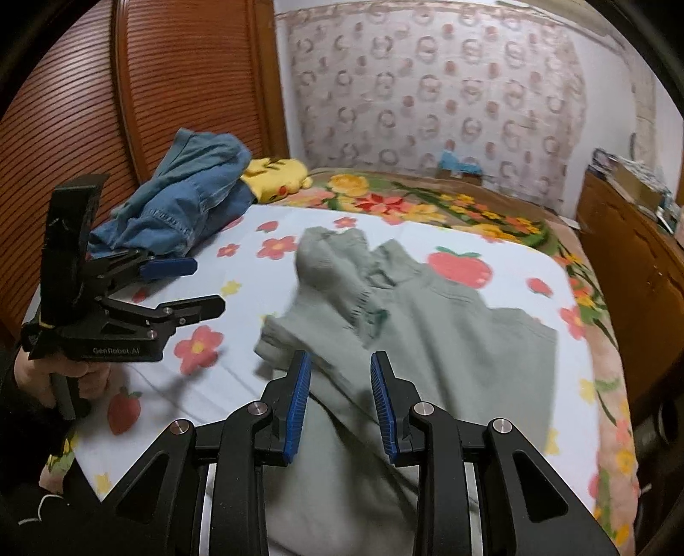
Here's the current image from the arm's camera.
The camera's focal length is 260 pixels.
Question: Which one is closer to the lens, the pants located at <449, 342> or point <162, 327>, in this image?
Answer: Closer: point <162, 327>

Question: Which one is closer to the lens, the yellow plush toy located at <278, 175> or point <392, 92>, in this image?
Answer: Closer: the yellow plush toy located at <278, 175>

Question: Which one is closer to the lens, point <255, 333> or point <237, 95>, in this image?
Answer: Closer: point <255, 333>

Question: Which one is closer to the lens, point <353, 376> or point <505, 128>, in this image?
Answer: Closer: point <353, 376>

